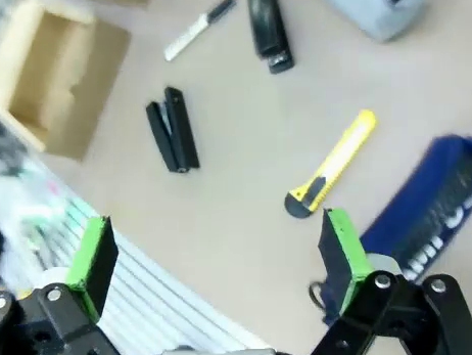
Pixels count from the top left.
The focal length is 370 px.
What's your best estimate of how long the black stapler located at (167, 115) is?
A) 334 mm
B) 60 mm
C) 188 mm
D) 106 mm
D)
Determine whether the black stapler located at (167, 115) is narrower than 100 mm.
A) Yes
B) No
A)
What's the spatial distance between the black stapler located at (167, 115) and the box located at (48, 78)?
A) 343 mm
B) 695 mm
A)
